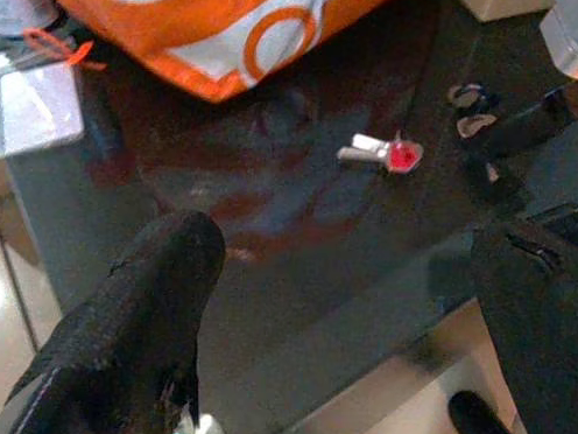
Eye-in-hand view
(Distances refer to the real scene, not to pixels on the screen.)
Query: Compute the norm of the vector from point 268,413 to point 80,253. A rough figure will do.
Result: 0.15 m
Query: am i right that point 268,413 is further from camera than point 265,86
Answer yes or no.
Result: no
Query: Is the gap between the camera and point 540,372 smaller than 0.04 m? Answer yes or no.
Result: no
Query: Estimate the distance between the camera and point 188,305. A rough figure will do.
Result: 0.08 m
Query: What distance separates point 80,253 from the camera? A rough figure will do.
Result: 0.30 m
